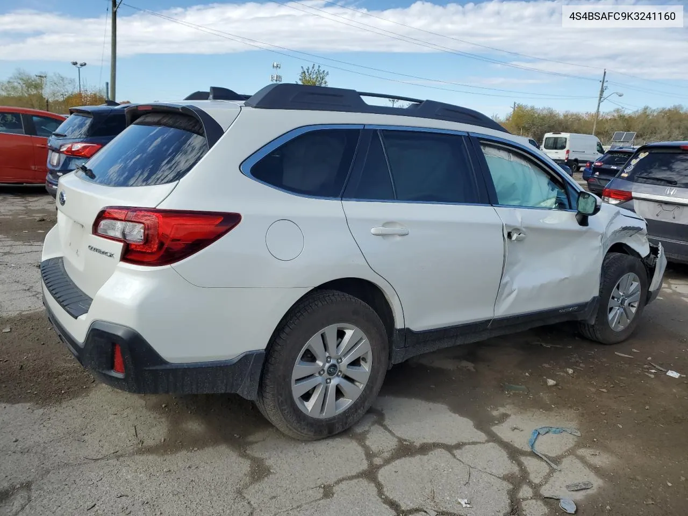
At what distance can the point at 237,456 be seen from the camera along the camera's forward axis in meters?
2.81

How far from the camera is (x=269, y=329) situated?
261cm

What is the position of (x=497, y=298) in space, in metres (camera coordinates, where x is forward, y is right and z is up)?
(3.59, 1.00, -0.27)

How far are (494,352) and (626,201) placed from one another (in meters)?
3.76

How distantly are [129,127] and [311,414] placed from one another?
6.46 ft

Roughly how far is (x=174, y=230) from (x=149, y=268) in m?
0.20

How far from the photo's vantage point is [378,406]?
3412 millimetres

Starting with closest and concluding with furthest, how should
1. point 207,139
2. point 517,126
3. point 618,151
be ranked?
point 207,139
point 618,151
point 517,126

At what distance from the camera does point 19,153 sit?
34.0ft

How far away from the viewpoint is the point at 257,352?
8.55 ft

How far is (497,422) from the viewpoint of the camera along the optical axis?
3314 millimetres

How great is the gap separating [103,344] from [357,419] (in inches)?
55.4

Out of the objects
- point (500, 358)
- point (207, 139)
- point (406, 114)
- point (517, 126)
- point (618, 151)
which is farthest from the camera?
point (517, 126)

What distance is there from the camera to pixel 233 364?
8.41 feet

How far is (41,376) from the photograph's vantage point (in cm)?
349

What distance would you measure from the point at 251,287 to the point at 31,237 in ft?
20.2

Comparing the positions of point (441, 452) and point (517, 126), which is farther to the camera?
point (517, 126)

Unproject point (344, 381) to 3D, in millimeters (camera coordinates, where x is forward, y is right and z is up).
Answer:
(2949, 1, -663)

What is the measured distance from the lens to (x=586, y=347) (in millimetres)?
4656

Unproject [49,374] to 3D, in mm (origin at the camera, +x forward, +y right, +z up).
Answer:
(3527, -1892, -748)

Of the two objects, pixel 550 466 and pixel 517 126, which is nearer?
pixel 550 466

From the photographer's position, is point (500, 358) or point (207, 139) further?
point (500, 358)

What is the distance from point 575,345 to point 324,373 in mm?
2773
